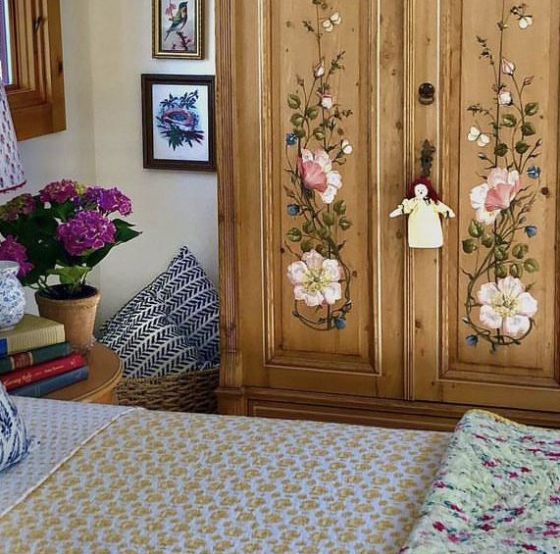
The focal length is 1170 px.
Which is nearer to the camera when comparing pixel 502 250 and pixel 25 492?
pixel 25 492

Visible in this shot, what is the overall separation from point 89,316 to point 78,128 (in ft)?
4.29

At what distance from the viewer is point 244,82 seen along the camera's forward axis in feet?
10.6

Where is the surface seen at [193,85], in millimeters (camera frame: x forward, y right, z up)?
(3930, -293, 651)

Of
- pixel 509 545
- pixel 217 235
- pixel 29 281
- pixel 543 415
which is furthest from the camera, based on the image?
pixel 217 235

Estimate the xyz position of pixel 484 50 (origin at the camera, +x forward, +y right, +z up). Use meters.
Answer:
(3.03, 0.53, 0.59)

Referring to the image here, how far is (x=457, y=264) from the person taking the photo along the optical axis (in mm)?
3177

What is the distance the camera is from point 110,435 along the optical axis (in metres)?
2.04

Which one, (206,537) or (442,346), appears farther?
(442,346)

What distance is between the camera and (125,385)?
363 centimetres

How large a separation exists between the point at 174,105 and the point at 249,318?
3.15ft

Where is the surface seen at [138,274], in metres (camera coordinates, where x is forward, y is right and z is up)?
(4.18, -0.51, 0.01)

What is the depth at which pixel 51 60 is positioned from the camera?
3.67 metres

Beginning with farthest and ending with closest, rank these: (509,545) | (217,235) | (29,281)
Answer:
(217,235) > (29,281) > (509,545)

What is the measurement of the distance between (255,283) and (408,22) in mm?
858

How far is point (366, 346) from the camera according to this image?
3308 mm

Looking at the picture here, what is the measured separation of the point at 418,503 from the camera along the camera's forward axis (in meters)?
1.77

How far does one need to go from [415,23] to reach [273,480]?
1.58m

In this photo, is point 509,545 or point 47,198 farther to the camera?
point 47,198

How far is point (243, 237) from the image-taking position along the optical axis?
3.32m

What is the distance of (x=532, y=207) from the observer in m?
3.10

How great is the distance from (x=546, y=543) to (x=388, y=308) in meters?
1.66

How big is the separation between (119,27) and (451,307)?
1.58 meters
